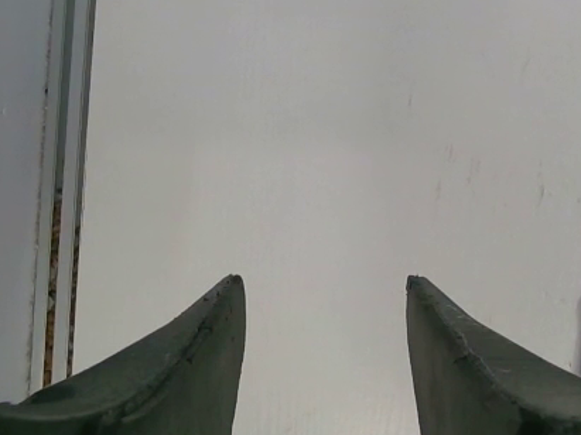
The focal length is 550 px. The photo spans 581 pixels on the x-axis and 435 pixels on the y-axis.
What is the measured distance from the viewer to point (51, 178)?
374mm

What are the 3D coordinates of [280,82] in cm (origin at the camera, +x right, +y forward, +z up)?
(-0.5, 29.1, 7.1)

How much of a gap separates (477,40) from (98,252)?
235mm

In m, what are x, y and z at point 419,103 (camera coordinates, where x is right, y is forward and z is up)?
(0.064, 0.271, 0.057)

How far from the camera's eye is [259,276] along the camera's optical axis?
0.296m

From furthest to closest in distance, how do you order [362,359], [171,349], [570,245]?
[362,359] > [570,245] > [171,349]

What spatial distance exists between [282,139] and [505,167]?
0.374 feet

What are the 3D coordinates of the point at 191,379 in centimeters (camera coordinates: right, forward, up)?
(-1.6, 9.3, -2.7)

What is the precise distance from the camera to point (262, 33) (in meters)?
0.293

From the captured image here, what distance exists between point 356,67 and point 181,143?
0.104m

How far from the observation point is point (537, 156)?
0.839ft

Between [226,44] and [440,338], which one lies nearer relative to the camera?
[440,338]

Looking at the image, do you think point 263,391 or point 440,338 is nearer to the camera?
point 440,338

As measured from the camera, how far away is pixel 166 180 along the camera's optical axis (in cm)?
31.0

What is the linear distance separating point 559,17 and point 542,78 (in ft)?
0.097

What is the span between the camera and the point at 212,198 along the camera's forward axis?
30.2 cm

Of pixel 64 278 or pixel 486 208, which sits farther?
pixel 64 278

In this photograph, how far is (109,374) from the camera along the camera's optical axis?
3.39 inches

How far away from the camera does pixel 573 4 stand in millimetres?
250

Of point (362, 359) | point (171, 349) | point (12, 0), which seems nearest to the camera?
point (171, 349)

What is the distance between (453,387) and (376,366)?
0.194 m

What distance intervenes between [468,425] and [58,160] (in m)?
0.344

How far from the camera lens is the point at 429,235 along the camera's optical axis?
27.1 cm
